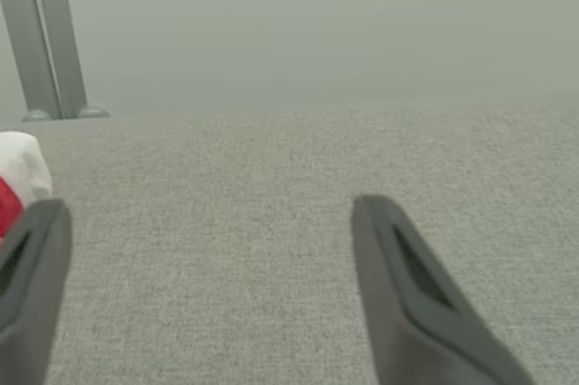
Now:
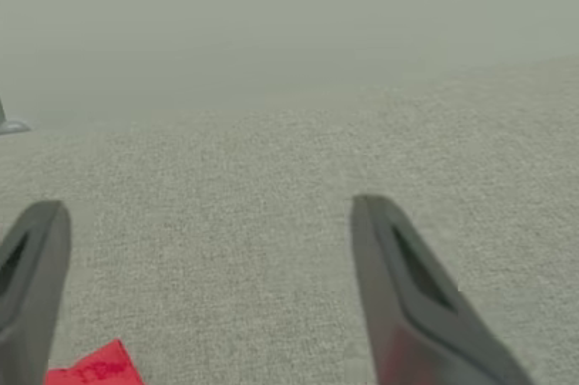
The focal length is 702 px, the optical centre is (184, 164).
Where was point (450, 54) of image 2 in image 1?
[539, 75]
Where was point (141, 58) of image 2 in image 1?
[224, 54]
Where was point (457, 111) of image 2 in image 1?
[553, 133]
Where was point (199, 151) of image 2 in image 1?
[288, 150]
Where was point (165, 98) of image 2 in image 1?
[244, 96]
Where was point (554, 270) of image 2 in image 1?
out of view
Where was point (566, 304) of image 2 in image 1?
out of view
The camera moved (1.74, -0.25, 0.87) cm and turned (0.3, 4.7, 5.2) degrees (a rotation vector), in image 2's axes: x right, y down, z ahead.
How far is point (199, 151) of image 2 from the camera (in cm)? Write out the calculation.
Same point in image 1: (288, 150)
Lens distortion: small
Without the rotation = (288, 150) rotated by (-0.3, -4.7, -5.2) degrees = (228, 147)
Shift in x = 228 - 199 = 29 px
Pixels from centre = 228 - 184 = 44 px
Depth = (focal length * move right - pixels from centre * move ahead) / shift = (702 * 1.74 - 44 * 0.87) / 29 = (1221.48 - 38.28) / 29 = 1183.2 / 29 = 40.8 cm
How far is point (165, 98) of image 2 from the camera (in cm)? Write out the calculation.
Same point in image 1: (244, 96)
Lens distortion: small
Without the rotation = (244, 96) rotated by (-0.3, -4.7, -5.2) degrees = (180, 97)
Shift in x = 180 - 165 = 15 px
Pixels from centre = 180 - 184 = -4 px
Depth = (focal length * move right - pixels from centre * move ahead) / shift = (702 * 1.74 - (-4) * 0.87) / 15 = (1221.48 - (-3.48)) / 15 = 1224.96 / 15 = 81.7 cm
